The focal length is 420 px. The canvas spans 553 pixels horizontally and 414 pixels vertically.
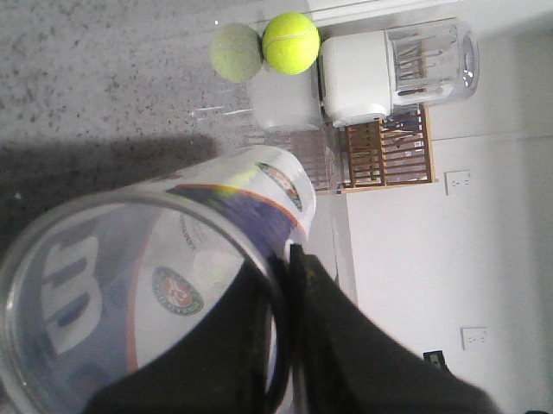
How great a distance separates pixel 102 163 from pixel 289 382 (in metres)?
0.117

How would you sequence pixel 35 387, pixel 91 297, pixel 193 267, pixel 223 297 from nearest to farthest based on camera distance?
pixel 223 297
pixel 35 387
pixel 91 297
pixel 193 267

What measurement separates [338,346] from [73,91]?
0.137m

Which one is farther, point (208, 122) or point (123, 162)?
point (208, 122)

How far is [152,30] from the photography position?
22.0 cm

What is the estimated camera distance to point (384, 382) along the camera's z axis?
67mm

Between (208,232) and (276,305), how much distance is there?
0.242ft

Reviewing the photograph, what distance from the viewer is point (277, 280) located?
108 millimetres

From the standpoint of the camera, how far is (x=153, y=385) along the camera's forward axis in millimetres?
63

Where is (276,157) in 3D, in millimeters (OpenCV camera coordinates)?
(0, -16, 226)

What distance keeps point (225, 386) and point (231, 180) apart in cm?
9.8

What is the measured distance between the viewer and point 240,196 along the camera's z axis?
144 mm

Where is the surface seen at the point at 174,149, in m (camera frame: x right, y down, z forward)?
(-0.057, -0.021, 0.235)

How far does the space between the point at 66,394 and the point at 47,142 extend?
0.084 metres

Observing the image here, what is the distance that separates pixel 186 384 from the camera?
64mm

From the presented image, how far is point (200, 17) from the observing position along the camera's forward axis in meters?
0.286

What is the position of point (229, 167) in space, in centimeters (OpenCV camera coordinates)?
(-2.0, -0.8, 17.6)

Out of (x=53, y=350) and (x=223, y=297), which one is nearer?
(x=223, y=297)

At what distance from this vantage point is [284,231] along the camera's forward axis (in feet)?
0.520

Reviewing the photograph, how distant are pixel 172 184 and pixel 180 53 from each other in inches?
5.94

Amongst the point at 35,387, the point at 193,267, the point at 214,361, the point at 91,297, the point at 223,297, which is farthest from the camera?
the point at 193,267

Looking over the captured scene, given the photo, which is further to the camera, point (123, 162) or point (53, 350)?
point (123, 162)

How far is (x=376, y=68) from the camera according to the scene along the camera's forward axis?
0.859 metres
